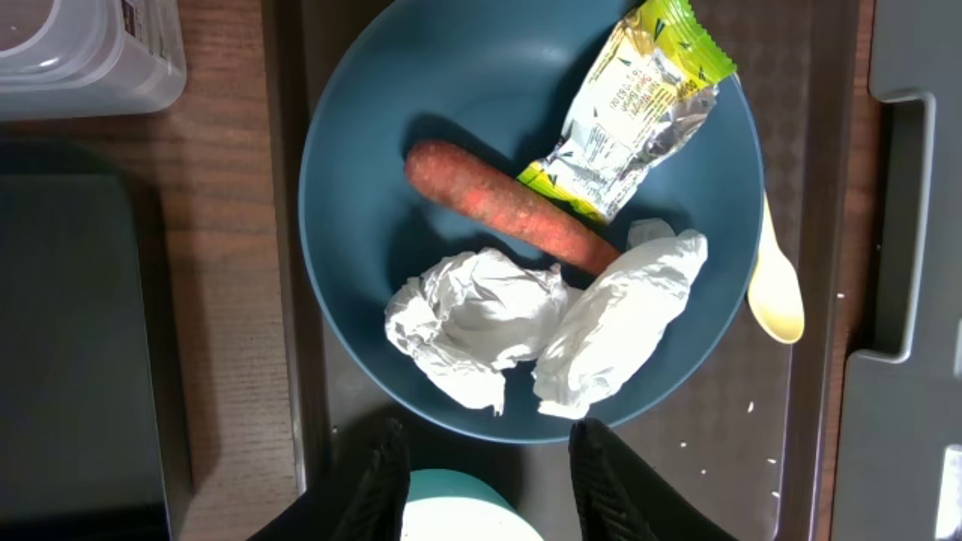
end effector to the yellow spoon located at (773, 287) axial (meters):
0.175
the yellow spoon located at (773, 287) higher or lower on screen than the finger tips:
higher
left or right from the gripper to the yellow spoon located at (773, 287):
right
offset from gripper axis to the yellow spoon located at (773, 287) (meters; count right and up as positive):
[0.165, -0.058]
